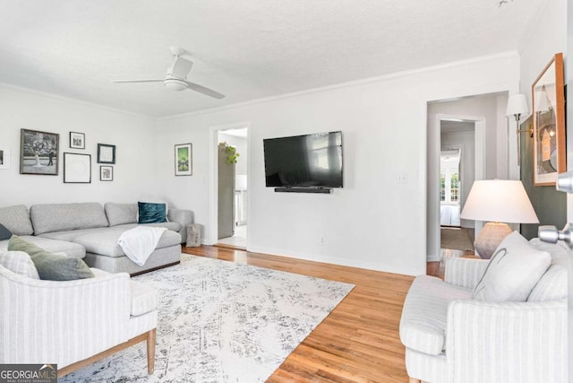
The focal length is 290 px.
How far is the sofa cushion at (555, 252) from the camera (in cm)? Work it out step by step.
Edges: (529, 241), (568, 249)
Real size ~ 20.6 cm
Apparent size = sqrt((568 - 529)**2 + (249 - 241)**2) = 40 px
Depth = focal length * real size / apparent size = 290 * 20.6 / 40 = 149.3 cm
